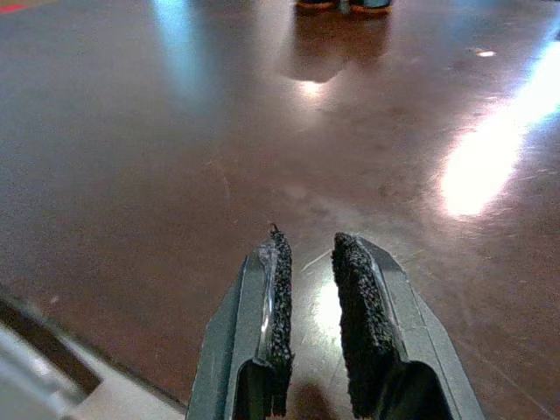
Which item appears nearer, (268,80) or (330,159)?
(330,159)

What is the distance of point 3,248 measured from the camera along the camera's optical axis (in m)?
0.168

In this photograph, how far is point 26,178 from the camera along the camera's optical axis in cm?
20.7

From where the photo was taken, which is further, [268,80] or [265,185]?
[268,80]

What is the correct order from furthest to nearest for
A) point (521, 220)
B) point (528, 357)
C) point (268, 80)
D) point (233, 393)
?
point (268, 80) > point (521, 220) > point (528, 357) > point (233, 393)

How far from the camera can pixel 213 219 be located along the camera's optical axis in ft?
0.587

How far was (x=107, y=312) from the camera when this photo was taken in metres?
0.142

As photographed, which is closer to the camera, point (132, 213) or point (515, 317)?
point (515, 317)

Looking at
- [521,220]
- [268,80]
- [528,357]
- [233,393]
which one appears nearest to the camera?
[233,393]

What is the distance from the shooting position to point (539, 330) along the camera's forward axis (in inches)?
5.10

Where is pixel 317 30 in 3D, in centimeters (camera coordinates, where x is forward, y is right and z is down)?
(39.5, 4.2, -19.6)

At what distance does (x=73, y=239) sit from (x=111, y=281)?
0.037m

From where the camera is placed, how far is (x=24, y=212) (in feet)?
0.611

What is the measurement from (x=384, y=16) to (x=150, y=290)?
16.57 inches

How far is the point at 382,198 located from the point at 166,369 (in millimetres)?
129

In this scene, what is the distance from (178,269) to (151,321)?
26 millimetres

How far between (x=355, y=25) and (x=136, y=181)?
0.323m

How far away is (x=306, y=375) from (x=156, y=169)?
0.481 ft

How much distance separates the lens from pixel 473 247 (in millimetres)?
161

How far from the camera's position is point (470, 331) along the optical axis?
131 mm

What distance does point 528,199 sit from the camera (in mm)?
182

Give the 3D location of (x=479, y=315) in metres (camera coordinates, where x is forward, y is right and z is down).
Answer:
(0.136, 0.077, 0.042)

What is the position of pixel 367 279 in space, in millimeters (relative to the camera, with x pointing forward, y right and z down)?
(83, 21, 17)
